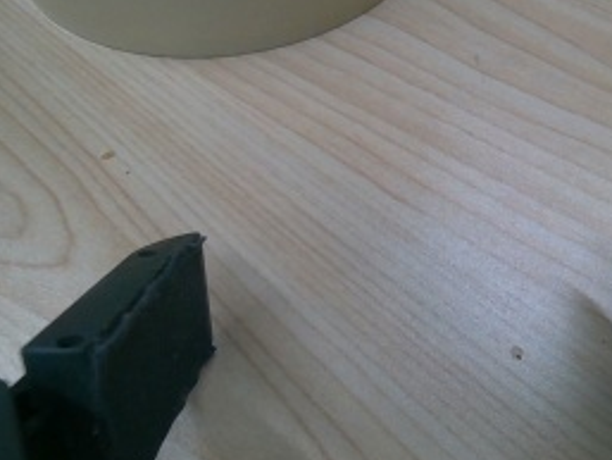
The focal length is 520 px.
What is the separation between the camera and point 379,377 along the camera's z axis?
97 mm

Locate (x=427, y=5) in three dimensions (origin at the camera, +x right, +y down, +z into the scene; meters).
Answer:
(0.035, -0.064, 0.143)

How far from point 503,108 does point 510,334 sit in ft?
0.190

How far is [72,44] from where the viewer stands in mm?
149

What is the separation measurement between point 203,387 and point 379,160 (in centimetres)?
6.2

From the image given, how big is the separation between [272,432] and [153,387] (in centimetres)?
3.3

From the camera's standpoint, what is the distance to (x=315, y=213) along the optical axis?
116mm

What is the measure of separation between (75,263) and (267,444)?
2.23 inches

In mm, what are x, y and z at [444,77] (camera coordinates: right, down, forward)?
(36, -40, 131)

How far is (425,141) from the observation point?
122 mm

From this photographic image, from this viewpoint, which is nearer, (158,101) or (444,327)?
(444,327)

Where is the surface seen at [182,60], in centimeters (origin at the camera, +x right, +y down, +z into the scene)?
(-3.2, -4.5, 14.2)

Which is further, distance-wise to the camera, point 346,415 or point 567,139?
point 567,139

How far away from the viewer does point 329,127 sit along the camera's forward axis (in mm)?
127

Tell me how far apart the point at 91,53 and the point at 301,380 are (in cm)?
10.6

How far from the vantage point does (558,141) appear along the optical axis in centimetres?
11.7

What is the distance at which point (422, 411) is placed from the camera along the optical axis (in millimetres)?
94

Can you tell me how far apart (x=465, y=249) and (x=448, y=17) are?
7.2 cm

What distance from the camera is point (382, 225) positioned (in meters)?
0.112

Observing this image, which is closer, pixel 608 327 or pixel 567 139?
pixel 608 327

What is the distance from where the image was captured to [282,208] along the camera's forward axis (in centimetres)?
11.7
